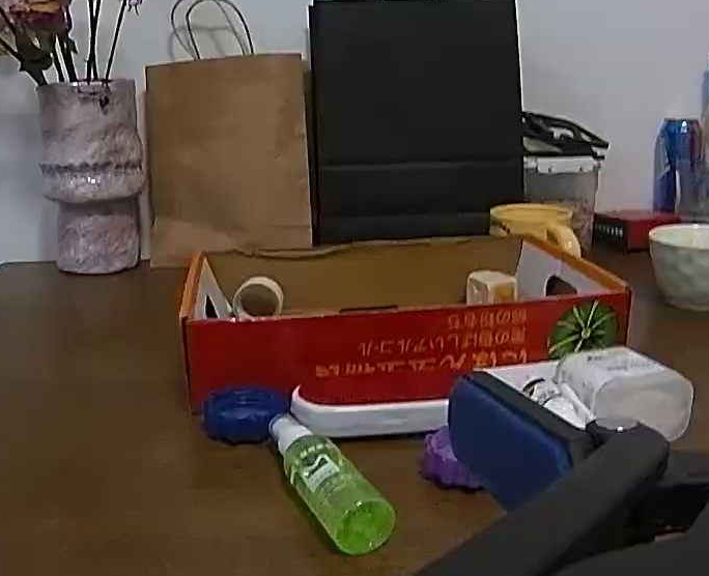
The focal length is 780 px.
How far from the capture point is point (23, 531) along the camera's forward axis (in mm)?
372

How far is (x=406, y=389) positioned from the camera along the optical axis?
0.524 m

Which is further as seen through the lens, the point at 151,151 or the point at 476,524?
the point at 151,151

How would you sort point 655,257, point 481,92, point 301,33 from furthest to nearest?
point 301,33
point 481,92
point 655,257

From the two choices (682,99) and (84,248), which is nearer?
(84,248)

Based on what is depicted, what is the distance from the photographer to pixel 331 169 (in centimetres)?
91.9

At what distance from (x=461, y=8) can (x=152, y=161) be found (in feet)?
1.435

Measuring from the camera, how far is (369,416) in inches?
19.27

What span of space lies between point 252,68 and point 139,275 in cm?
29.4

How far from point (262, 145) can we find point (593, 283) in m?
0.484

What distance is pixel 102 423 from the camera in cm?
51.1

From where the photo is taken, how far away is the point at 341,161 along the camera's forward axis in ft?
3.010

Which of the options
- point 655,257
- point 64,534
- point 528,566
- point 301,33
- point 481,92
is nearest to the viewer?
point 528,566

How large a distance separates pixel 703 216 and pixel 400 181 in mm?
406

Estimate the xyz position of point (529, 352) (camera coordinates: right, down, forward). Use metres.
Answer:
(0.128, 0.049, 0.557)

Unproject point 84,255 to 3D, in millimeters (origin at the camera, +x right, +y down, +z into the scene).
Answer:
(-333, -37, 919)

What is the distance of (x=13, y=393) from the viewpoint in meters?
0.553

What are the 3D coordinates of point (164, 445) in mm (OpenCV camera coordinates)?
(-119, 104, 483)

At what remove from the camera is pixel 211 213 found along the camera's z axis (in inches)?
37.63

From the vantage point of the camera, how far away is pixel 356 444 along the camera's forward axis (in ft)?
1.601

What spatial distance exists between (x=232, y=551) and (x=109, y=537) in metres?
0.066

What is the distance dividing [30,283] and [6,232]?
0.177 m
